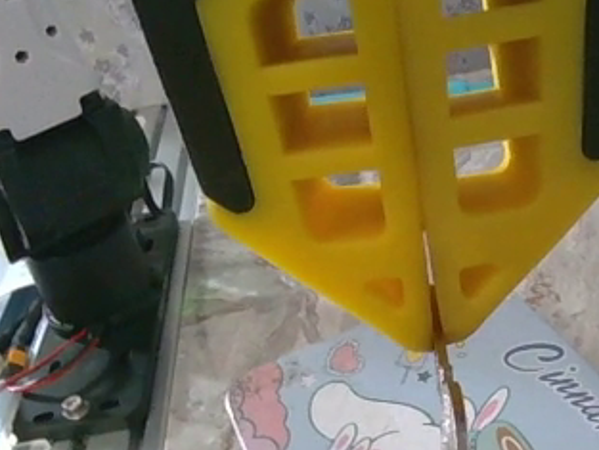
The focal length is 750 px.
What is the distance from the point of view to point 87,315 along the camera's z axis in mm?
446

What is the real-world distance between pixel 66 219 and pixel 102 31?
346mm

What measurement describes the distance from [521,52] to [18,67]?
1.072ft

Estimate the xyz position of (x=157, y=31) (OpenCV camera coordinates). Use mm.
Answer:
(-14, -20, 79)

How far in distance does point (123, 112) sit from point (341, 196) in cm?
34.1

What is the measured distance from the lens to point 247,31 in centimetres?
7.9

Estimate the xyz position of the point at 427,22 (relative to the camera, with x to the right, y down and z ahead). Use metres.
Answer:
(0.014, -0.021, 0.078)

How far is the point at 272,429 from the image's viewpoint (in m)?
0.283

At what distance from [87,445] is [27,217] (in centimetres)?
12.0

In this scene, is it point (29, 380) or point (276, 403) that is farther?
point (29, 380)

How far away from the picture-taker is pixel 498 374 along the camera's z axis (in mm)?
278

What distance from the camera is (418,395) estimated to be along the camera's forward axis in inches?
11.06

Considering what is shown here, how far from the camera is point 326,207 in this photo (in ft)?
0.305

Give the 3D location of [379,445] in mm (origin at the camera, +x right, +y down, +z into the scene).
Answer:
(29, 79, 266)

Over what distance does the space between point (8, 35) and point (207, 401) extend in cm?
20.4

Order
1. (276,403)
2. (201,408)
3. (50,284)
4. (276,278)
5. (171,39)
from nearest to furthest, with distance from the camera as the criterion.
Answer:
1. (171,39)
2. (276,403)
3. (201,408)
4. (50,284)
5. (276,278)

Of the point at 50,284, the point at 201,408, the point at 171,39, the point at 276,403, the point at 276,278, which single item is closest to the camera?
the point at 171,39

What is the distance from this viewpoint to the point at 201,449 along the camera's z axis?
1.244 feet

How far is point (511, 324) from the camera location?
299mm

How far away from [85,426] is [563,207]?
0.356 m

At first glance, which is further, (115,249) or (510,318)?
(115,249)

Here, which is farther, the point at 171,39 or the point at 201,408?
the point at 201,408

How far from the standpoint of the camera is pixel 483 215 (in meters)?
0.090
